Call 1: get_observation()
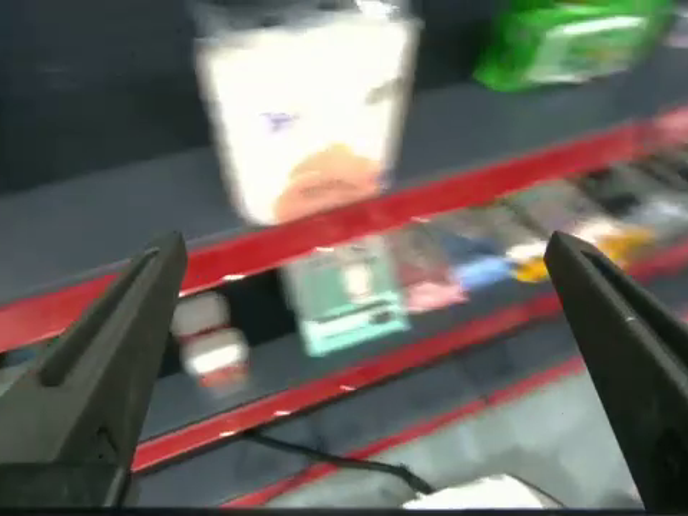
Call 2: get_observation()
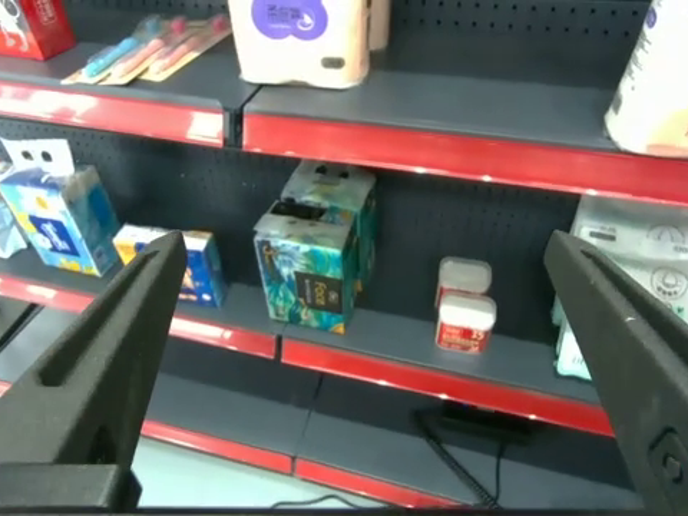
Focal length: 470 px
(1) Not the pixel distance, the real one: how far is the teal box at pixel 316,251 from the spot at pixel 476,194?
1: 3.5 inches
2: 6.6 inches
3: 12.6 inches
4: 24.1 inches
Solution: 3
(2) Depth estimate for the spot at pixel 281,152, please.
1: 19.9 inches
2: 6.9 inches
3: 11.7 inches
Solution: 1
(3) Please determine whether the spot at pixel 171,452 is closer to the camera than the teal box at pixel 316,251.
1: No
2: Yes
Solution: 1
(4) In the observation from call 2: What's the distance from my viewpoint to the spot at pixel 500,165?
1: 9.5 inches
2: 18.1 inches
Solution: 2
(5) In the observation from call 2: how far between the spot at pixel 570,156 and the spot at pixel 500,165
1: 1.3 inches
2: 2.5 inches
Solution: 2
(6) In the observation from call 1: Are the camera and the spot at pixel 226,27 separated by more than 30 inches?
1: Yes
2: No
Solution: 2
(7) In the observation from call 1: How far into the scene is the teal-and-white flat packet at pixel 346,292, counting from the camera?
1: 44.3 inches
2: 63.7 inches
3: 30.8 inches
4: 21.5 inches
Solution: 3
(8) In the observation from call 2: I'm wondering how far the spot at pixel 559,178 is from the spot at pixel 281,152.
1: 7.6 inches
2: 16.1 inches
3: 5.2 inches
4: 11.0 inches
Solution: 4
